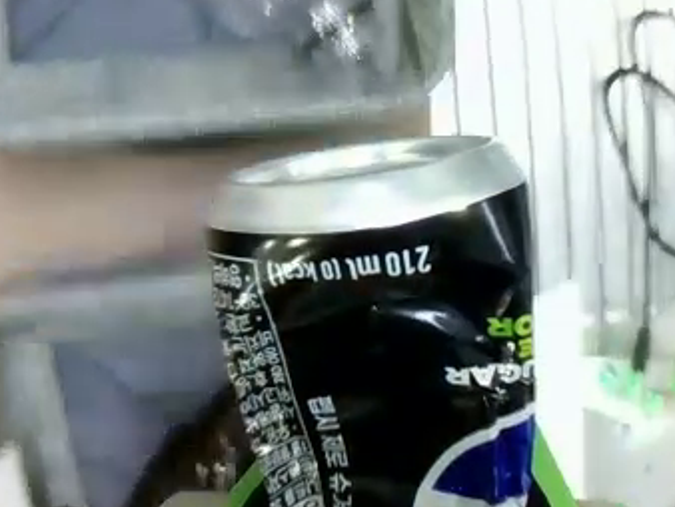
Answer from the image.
- What is the distance between the camera and point (94, 412)?
A) 2.1 inches
B) 4.0 inches
C) 7.4 inches
D) 13.9 inches
- D
- Check whether point (26, 56) lies at a greater depth than point (672, 66).
A) Yes
B) No
- B
- Does point (508, 440) lie farther from the camera than point (624, 178)?
A) No
B) Yes
- A
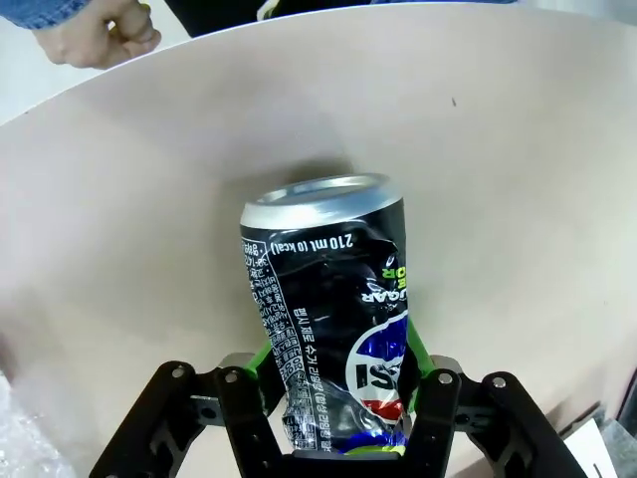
- What is the distance between the camera and point (196, 58)?
A) 2.9 inches
B) 4.4 inches
- B
- Check whether point (286, 282) lies at a greater depth than point (423, 131).
A) Yes
B) No
- B
- Does point (270, 248) lie farther from the camera than point (553, 30)?
A) Yes
B) No
- B
